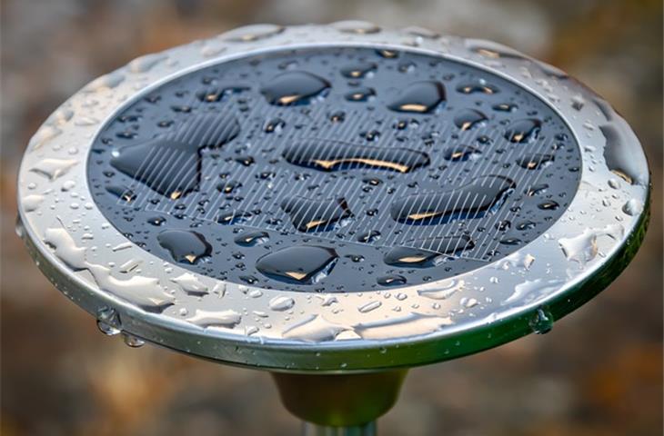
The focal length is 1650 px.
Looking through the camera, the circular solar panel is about 289 mm away.
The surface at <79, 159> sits 301 mm from the camera.
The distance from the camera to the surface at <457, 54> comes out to 335 mm.
